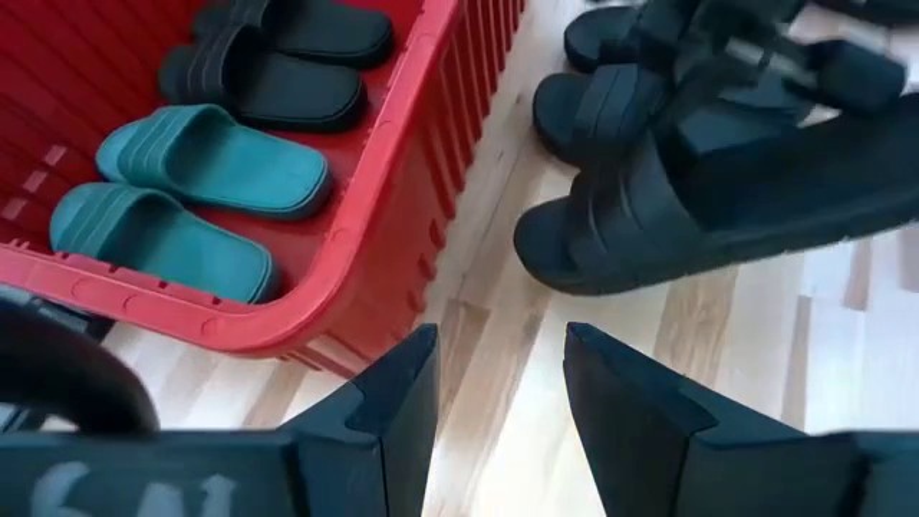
The left/right displacement of the green slide seen at <119, 223> relative to the tool tip is 0.318 m to the left.
For the fingertips to be even with the green slide seen at <119, 223>, the arm must advance 0.301 m.
